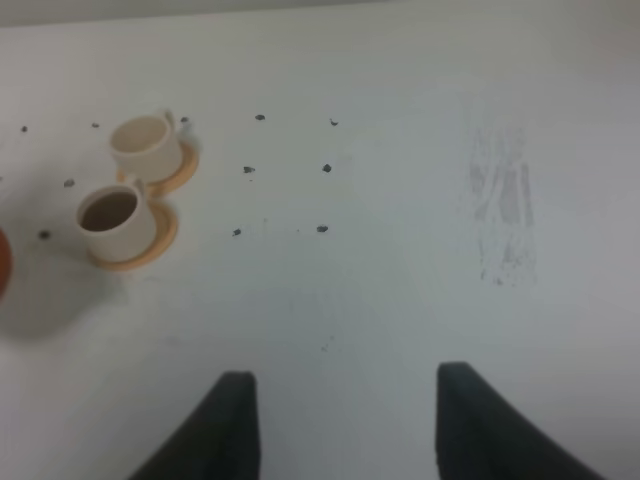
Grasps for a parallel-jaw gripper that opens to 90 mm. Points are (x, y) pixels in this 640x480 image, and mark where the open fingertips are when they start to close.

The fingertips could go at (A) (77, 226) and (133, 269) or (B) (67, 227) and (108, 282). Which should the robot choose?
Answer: A

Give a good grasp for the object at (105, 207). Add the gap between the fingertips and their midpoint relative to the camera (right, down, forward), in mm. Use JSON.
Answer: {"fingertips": [[67, 245], [176, 211]], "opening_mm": 89, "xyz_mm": [-158, -13, 491]}

